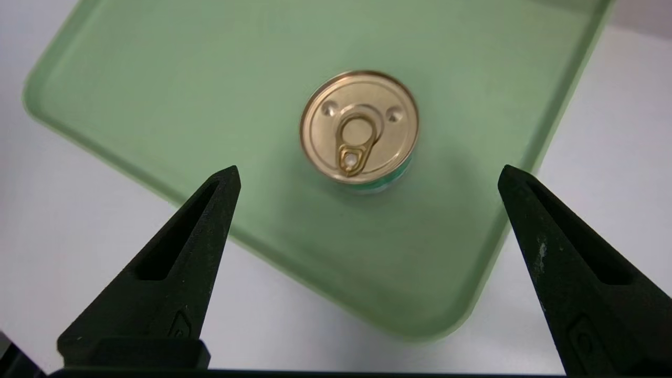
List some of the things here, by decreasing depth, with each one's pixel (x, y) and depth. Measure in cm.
green tray: [172, 95]; 26.1 cm
metal tin can: [359, 129]; 18.6 cm

